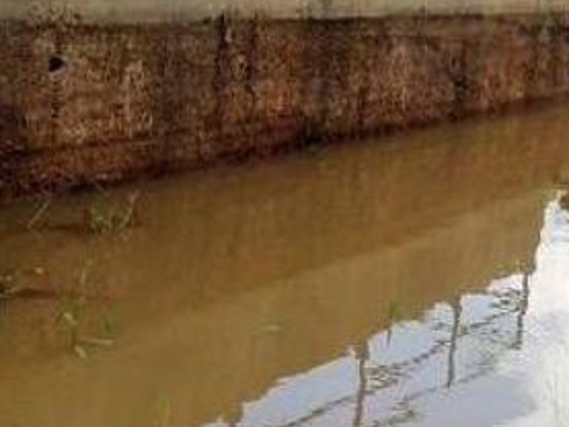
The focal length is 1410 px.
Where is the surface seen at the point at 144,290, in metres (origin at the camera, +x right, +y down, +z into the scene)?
(-0.54, 0.30, 5.49)

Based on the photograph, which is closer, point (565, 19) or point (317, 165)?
point (317, 165)

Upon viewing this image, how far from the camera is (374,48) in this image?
9.38 metres

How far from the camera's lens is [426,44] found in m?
10.1

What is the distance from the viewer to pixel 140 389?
4454 mm

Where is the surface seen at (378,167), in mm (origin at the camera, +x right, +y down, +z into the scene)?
(582, -284, 8657)

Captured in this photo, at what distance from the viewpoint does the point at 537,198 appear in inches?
330

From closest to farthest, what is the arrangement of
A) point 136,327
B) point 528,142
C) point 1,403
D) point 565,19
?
point 1,403
point 136,327
point 528,142
point 565,19

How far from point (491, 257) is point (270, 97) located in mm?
2022

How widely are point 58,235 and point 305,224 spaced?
1.46m

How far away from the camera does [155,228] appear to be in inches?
253

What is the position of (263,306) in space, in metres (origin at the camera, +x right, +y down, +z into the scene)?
(-0.08, 0.37, 5.57)

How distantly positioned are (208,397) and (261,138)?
12.8 feet

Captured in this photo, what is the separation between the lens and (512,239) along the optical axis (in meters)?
7.30

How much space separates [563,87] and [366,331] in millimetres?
7733

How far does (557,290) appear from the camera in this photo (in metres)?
6.25

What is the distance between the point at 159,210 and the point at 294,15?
2.07 metres

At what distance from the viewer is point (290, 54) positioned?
27.5ft

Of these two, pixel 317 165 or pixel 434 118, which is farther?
pixel 434 118

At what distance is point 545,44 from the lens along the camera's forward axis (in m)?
12.1

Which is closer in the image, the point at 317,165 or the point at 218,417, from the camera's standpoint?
the point at 218,417

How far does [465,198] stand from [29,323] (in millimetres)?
3787

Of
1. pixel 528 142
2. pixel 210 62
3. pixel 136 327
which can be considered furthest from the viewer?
pixel 528 142
